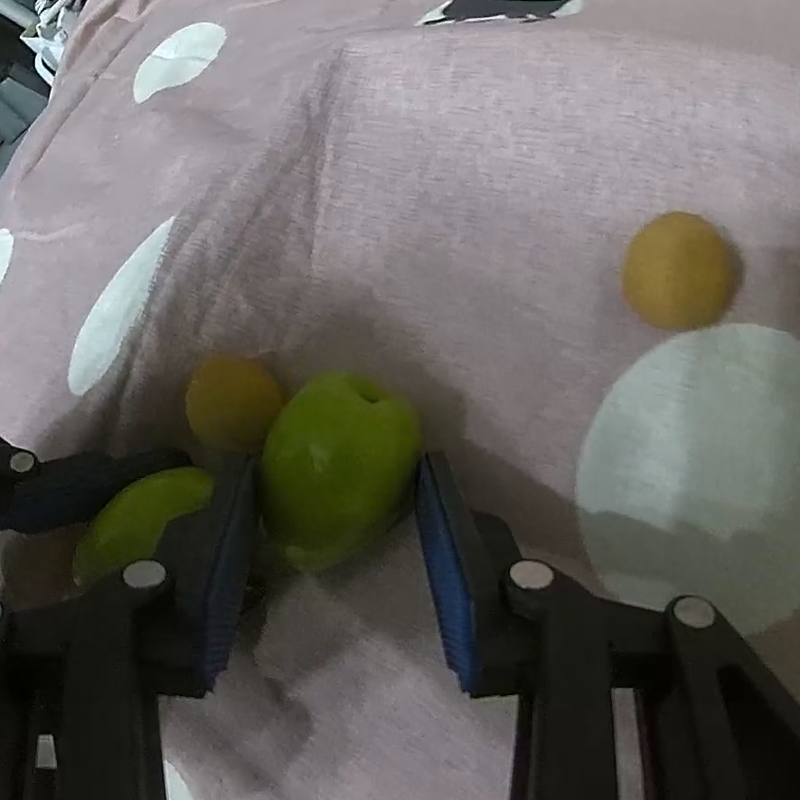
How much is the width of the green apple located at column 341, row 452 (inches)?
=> 1.3 inches.
